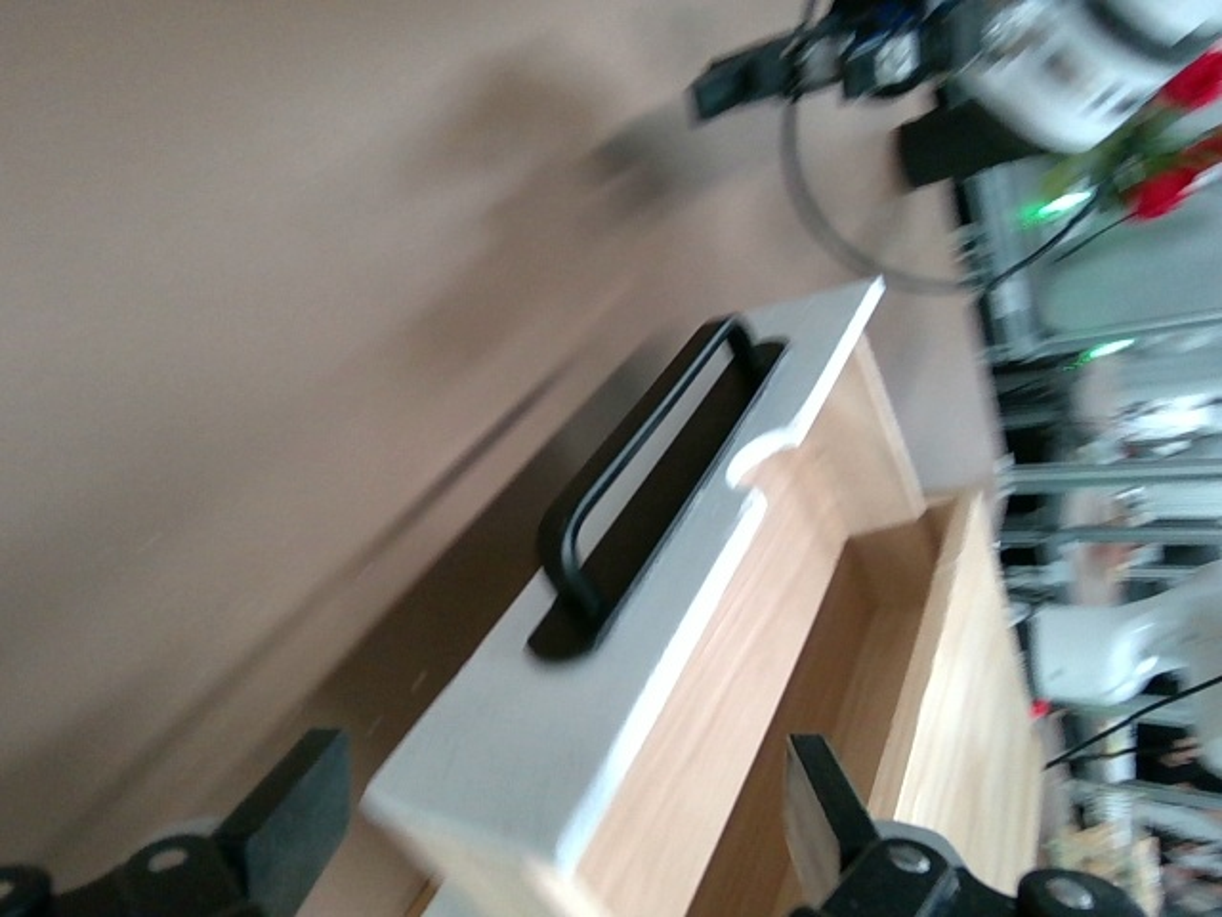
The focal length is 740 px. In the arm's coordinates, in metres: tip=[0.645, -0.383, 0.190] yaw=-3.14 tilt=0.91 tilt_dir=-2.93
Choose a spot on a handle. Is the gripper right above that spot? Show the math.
Handle: pixel (583, 602)
Going straight down, the gripper lands at: (202, 658)
Gap right in the picture ~ 0.064 m
Gap up in the picture ~ 0.023 m
Picture right, in the arm's axes = (cos(yaw), sin(yaw)) = (cos(-3.14), sin(-3.14)) = (-1.000, -0.002)
Picture up, in the arm's axes = (-sin(yaw), cos(yaw)) = (0.002, -1.000)
Move = gap right * picture right + gap up * picture up = 0.064 * (-1.000, -0.002) + 0.023 * (0.002, -1.000) = (-0.064, -0.023) m
Goal = tip + move = (0.645, -0.383) + (-0.064, -0.023) = (0.581, -0.406) m
Length of the move = sqrt((-0.064)**2 + (-0.023)**2) = 0.068 m
Lined up (within 0.02 m)? 0.068 >= 0.02, so no
